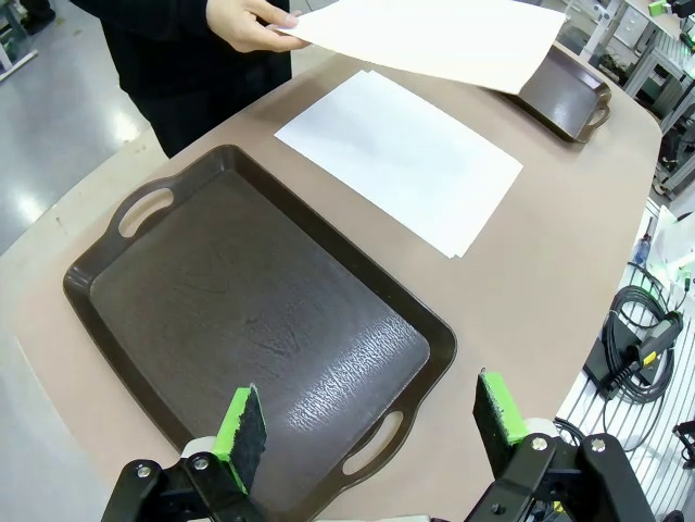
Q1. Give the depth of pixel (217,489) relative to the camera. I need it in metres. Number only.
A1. 0.083

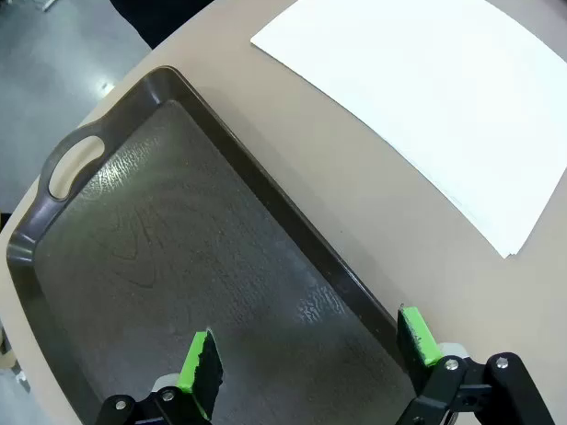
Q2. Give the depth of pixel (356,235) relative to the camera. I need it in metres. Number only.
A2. 0.242

